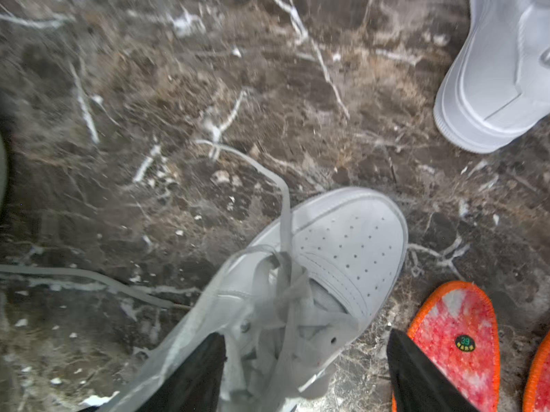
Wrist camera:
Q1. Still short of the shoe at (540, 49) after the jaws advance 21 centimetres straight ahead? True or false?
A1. False

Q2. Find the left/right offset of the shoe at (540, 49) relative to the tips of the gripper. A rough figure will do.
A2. 14 centimetres to the right

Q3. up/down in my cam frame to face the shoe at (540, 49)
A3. Up

